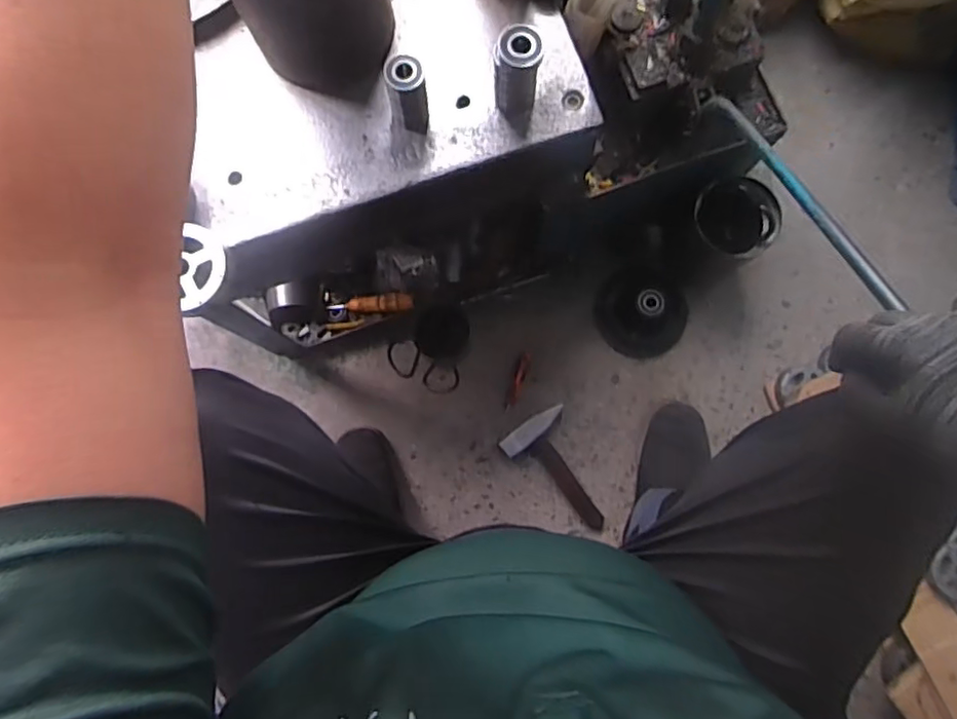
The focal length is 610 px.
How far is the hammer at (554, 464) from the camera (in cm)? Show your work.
Opposite edges: (550, 407), (595, 531)
Physical size across the view ~ 20.6 cm
Size in pixels = sqrt((595 - 550)**2 + (531 - 407)**2) = 132 px
Depth = focal length * physical size / size in pixels = 610 * 20.6 / 132 = 95.2 cm
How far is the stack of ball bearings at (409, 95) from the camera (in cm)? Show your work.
Opposite edges: (400, 54), (420, 135)
Physical size across the view ~ 7.4 cm
Size in pixels = sqrt((420 - 400)**2 + (135 - 54)**2) = 83 px
Depth = focal length * physical size / size in pixels = 610 * 7.4 / 83 = 54.4 cm
